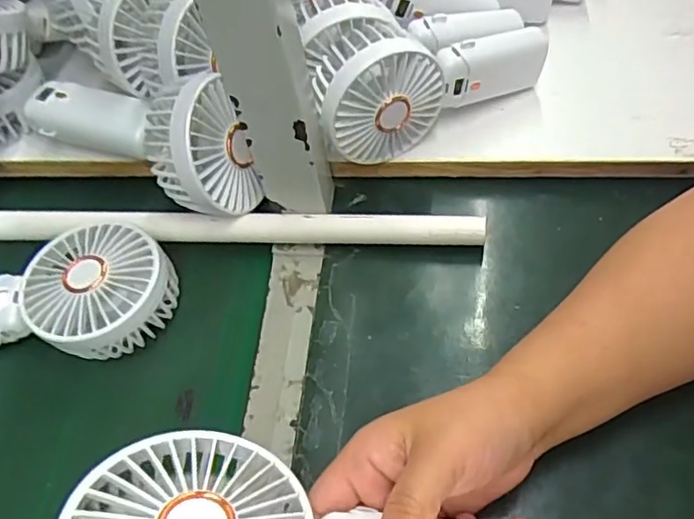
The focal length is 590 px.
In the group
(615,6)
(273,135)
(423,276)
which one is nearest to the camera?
(273,135)

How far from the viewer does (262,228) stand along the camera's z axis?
1.406 ft

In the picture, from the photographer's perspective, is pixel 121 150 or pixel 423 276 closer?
pixel 423 276

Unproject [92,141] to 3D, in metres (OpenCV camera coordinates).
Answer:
(-0.174, -0.080, 0.470)

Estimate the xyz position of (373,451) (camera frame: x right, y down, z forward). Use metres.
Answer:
(0.013, 0.086, 0.259)

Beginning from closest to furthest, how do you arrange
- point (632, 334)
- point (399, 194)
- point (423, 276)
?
point (632, 334)
point (423, 276)
point (399, 194)

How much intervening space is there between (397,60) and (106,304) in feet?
0.768

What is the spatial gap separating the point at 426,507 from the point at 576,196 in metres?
0.291

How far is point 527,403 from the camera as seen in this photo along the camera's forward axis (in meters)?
0.271

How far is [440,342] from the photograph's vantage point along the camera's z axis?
0.377 meters

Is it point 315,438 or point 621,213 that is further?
point 621,213

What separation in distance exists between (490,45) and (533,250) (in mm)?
150

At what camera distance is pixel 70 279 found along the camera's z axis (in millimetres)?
398

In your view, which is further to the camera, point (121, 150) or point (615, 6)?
point (615, 6)

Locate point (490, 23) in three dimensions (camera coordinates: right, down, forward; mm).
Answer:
(112, -178, 461)

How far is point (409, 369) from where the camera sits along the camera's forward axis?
36.7 centimetres

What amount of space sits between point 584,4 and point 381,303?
0.345 metres

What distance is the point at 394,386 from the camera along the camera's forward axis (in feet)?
1.182

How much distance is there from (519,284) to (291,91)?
0.189 metres

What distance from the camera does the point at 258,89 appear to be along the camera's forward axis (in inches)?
13.82

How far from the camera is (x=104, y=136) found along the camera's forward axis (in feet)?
1.526

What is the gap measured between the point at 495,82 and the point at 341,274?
18.3cm

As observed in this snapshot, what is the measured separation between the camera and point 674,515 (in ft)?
0.978
